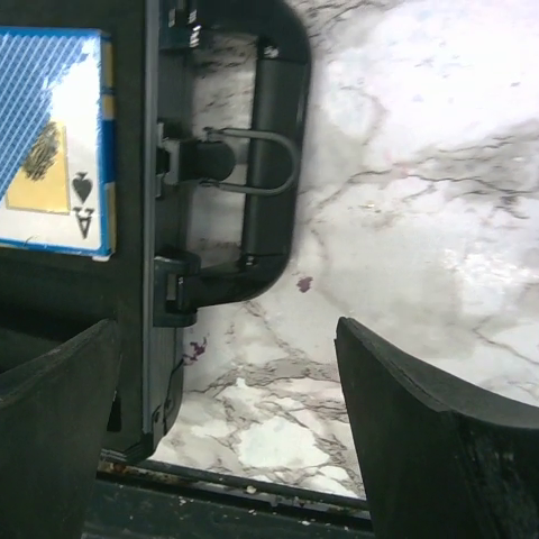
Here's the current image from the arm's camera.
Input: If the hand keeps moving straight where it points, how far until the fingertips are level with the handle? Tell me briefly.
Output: The handle is 113 millimeters ahead.
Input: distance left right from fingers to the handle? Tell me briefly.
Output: Probably 18 millimeters to the right.
